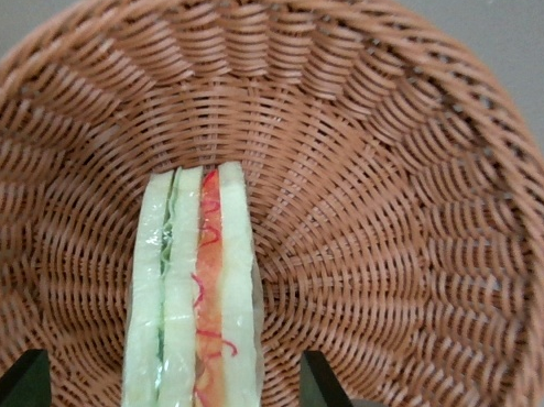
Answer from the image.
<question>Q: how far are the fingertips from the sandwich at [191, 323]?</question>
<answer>Around 1.5 centimetres, I'd say.</answer>
